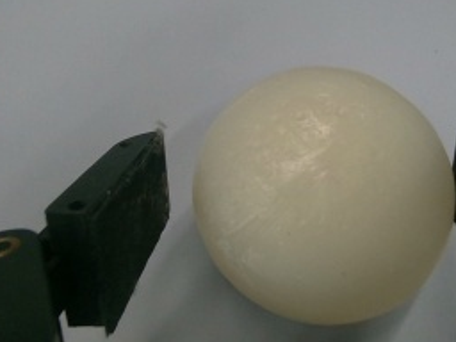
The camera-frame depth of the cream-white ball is 0.090 meters.
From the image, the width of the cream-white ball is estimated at 0.065 meters.
